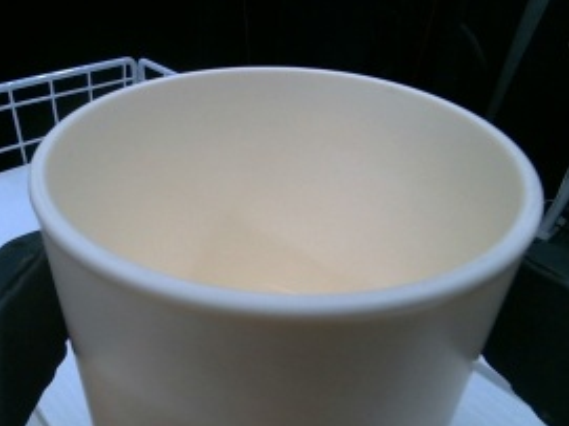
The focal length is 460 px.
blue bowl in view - no
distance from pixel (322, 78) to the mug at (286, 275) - 62 millimeters
